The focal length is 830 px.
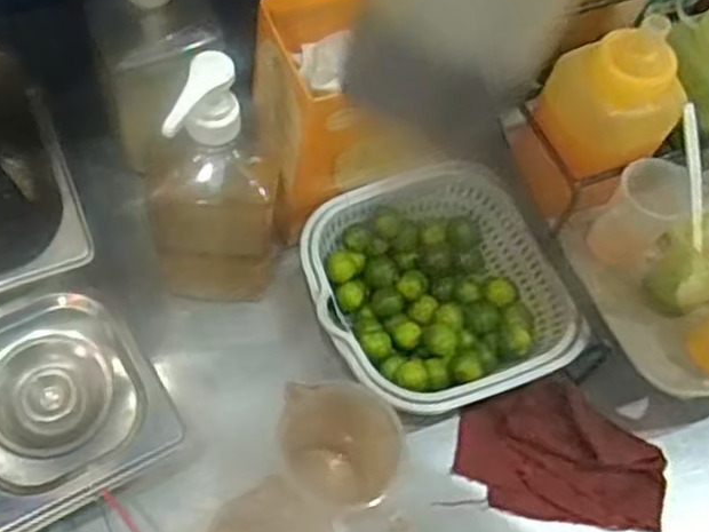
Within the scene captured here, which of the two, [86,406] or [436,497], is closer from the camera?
[86,406]

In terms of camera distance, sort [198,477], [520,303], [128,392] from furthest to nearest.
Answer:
[520,303] > [198,477] > [128,392]

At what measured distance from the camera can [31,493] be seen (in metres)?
0.559

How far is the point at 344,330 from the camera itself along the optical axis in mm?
688

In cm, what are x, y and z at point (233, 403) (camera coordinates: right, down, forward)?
(-10.6, 12.1, 72.5)

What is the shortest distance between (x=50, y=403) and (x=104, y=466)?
68mm

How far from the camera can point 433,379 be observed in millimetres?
704

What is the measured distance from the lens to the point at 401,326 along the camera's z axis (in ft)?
2.432

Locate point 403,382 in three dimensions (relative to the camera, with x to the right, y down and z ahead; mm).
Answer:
(37, 94, 690)

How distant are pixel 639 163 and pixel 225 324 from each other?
1.188 feet

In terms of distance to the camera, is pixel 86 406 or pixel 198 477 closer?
pixel 86 406

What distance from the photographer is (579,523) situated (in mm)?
726

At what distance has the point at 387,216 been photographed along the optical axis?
0.758 metres

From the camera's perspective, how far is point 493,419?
739mm

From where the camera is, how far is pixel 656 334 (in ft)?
2.249

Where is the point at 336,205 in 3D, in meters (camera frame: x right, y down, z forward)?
(-0.017, -0.053, 0.728)

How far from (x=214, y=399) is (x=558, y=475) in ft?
0.965

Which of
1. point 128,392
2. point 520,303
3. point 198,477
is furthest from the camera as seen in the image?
point 520,303

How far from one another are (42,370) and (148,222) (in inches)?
6.86

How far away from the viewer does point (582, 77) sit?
25.37 inches

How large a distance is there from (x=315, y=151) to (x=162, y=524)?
32.8cm

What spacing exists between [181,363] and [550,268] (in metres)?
0.327
